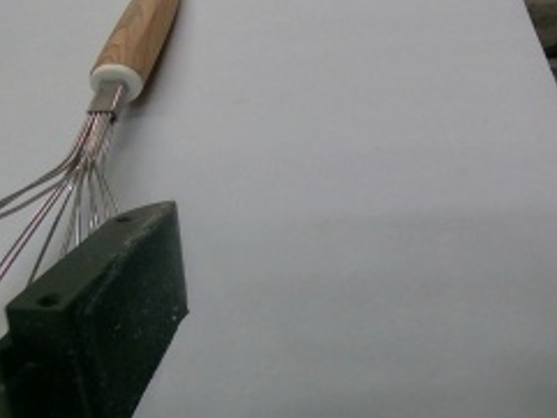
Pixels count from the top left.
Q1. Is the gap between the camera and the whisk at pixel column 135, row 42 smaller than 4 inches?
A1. no

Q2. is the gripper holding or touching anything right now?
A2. Can't tell for sure; the dark finger overlaps the whisk's wires in view, but contact isn't clear.

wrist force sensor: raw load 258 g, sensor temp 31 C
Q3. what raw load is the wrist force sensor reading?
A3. 258 g

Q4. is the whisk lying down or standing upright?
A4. lying down

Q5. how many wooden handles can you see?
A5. There is one wooden handle.

